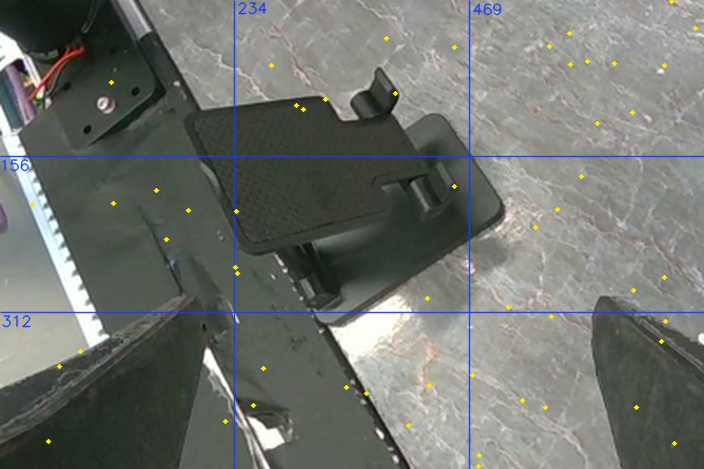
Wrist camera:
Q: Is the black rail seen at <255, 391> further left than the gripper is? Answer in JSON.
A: {"result": true}
